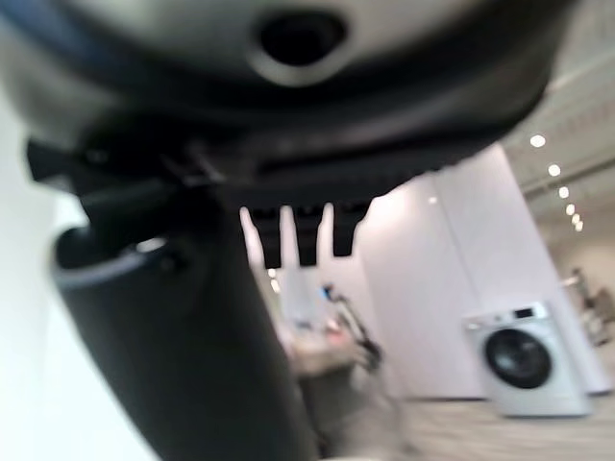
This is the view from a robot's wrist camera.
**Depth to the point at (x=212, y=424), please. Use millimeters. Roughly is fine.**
71

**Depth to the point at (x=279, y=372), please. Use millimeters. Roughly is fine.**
79

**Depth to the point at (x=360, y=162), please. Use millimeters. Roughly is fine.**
60

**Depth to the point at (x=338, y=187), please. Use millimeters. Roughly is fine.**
68

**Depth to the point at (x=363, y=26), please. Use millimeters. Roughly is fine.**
42

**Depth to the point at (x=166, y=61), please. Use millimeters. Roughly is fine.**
43

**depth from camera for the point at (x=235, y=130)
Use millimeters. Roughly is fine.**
51

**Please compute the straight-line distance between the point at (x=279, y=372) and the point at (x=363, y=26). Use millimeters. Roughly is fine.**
78

